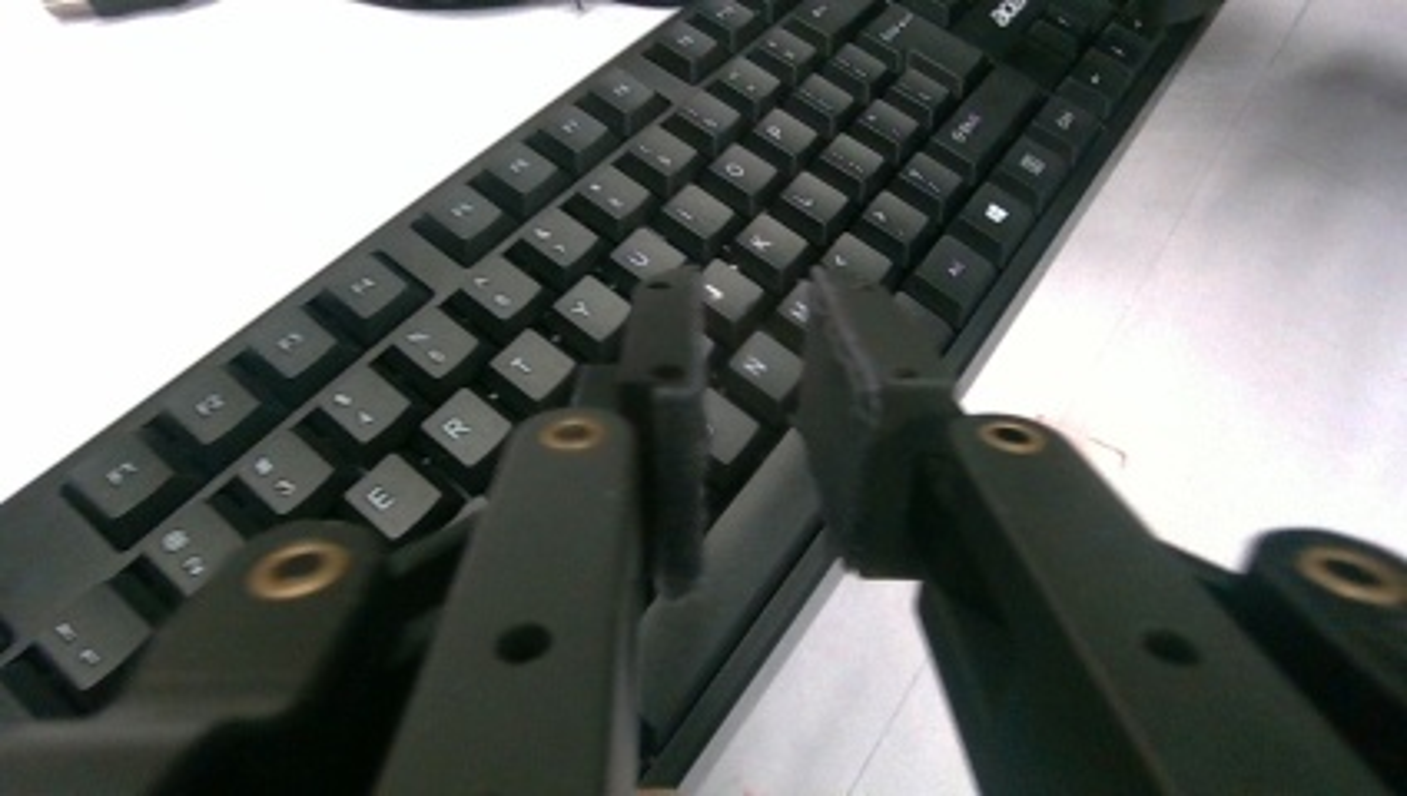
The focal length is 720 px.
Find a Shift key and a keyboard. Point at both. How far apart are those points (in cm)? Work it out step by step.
Shift key: pixel (980, 127), depth ≈ 20.2 cm
Keyboard: pixel (871, 140), depth ≈ 19.7 cm
Difference in the image plane ≈ 3.3 cm
Depth difference = 20.2 - 19.7 = 0.5 cm
Straight-line distance = √(difference in the image plane² + depth difference²) = √(3.3² + 0.5²) = 3.3 cm
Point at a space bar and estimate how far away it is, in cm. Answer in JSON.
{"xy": [764, 529], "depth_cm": 14.3}
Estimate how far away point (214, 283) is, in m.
0.178
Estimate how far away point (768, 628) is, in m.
0.138
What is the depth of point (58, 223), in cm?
18.3
